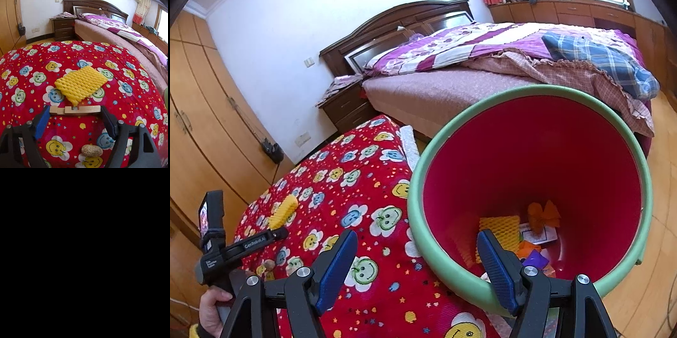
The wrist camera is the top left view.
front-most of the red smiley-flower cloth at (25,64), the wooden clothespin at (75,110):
wooden clothespin
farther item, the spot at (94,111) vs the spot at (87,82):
spot at (87,82)
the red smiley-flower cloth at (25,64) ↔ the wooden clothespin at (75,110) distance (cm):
17.6
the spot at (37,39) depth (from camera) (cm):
137.6
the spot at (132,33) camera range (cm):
105.0
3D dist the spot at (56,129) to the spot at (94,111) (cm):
6.1
